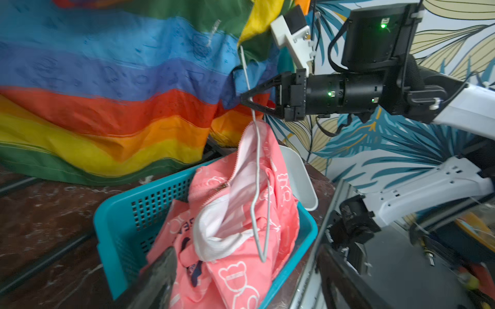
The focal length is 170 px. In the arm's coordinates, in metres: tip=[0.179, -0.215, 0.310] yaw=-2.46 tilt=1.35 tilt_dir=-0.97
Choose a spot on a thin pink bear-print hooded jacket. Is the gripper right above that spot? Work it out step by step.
Thin pink bear-print hooded jacket: at (224, 277)
Spot straight below the gripper: below the picture
Offset right in the picture ≈ 0.023 m
Offset up in the picture ≈ 0.025 m
Picture right, in the arm's axes = (cos(yaw), sin(yaw)) = (cos(-2.46), sin(-2.46)) = (-0.777, -0.630)
Picture up, in the arm's axes = (-sin(yaw), cos(yaw)) = (0.630, -0.777)
Move = offset right × picture right + offset up × picture up = 0.023 × (-0.777, -0.630) + 0.025 × (0.630, -0.777) = (-0.002, -0.034) m
Target = tip + move = (0.179, -0.215) + (-0.002, -0.034) = (0.177, -0.249) m
Distance to move = √((-0.002)² + (-0.034)²) = 0.034 m
Lined up (within 0.02 m)? 0.034 ≥ 0.02, so no
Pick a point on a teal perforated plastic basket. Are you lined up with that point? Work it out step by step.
Teal perforated plastic basket: at (129, 216)
Spot straight below the gripper: below the picture
Offset right in the picture ≈ -0.129 m
Offset up in the picture ≈ 0.125 m
Picture right, in the arm's axes = (cos(yaw), sin(yaw)) = (cos(-2.46), sin(-2.46)) = (-0.777, -0.630)
Picture up, in the arm's axes = (-sin(yaw), cos(yaw)) = (0.630, -0.777)
Move = offset right × picture right + offset up × picture up = -0.129 × (-0.777, -0.630) + 0.125 × (0.630, -0.777) = (0.179, -0.016) m
Target = tip + move = (0.179, -0.215) + (0.179, -0.016) = (0.358, -0.231) m
Distance to move = √(0.179² + (-0.016)²) = 0.180 m
Lined up (within 0.02 m)? 0.180 ≥ 0.02, so no
